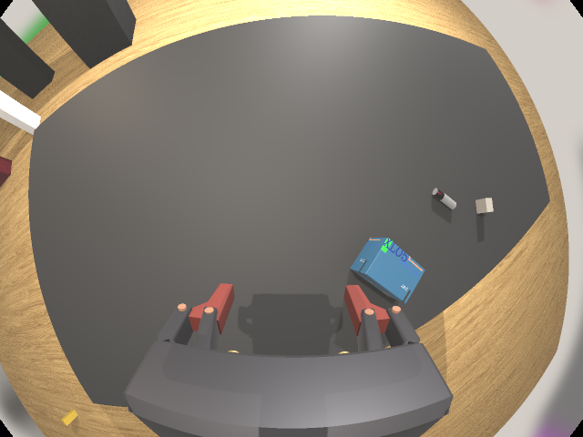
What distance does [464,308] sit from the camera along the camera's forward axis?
113.1cm

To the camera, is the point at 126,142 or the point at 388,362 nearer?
the point at 388,362

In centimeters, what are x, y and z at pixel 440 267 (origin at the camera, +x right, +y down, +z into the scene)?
(24.4, 8.0, 29.8)

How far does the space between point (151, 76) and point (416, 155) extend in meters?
0.47

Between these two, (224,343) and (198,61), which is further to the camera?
(198,61)

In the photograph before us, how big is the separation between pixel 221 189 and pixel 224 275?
108mm

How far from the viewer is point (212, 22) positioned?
1093 millimetres

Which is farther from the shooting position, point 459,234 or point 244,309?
point 459,234

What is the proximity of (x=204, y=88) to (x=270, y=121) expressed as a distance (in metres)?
0.12

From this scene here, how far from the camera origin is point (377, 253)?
0.24 metres

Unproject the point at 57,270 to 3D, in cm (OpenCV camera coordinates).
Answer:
(-40.8, 9.1, 22.0)

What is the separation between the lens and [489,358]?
1.15m

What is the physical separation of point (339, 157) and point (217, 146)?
16.6cm

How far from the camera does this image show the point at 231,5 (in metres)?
1.13

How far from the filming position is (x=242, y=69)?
11.26 inches

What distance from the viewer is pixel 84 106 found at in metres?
0.25

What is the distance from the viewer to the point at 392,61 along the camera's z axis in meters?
0.33
